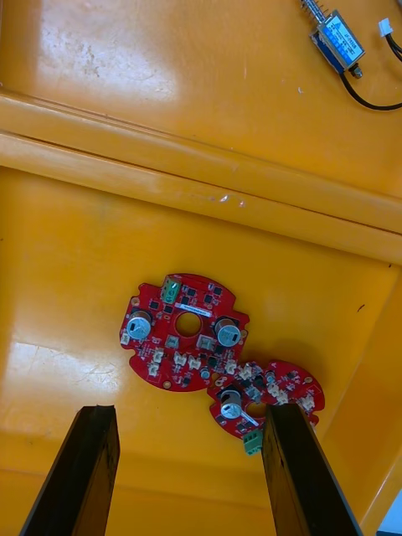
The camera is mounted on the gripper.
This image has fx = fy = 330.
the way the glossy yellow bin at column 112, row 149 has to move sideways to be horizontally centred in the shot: right.
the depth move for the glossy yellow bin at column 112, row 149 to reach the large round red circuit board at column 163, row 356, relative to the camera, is farther
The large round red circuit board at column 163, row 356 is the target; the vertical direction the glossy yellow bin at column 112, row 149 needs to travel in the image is down.
